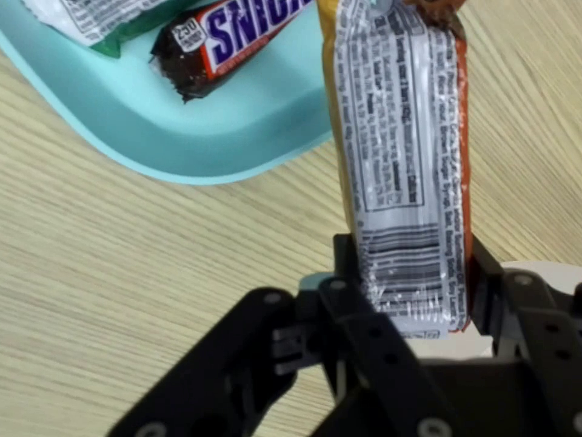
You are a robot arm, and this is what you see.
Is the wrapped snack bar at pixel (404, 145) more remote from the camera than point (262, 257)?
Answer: no
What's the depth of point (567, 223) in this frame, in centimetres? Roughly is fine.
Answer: 32
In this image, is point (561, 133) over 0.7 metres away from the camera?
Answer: no
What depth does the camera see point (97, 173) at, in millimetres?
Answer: 218
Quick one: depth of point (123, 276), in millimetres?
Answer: 244
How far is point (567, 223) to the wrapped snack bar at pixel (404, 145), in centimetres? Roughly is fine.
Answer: 26
